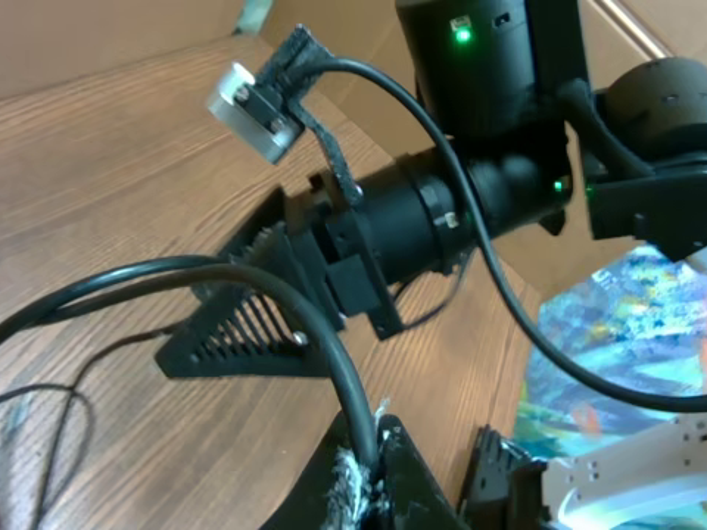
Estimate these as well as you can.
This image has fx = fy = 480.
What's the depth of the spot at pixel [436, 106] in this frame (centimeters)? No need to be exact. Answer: 21 cm
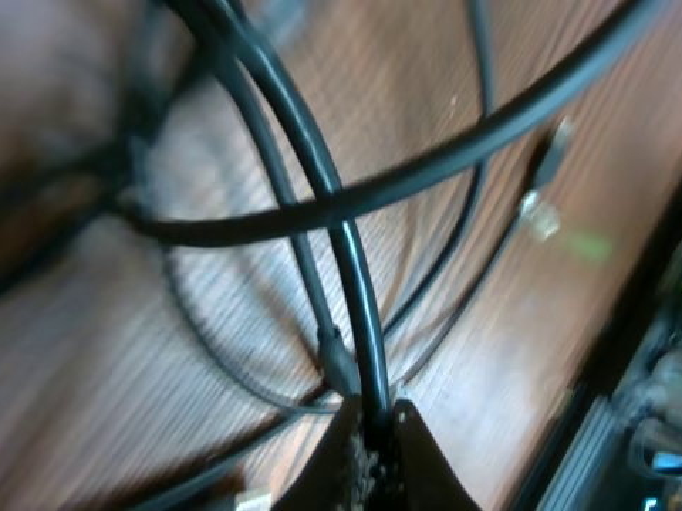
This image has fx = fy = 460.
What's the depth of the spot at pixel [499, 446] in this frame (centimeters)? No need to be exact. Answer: 26 cm
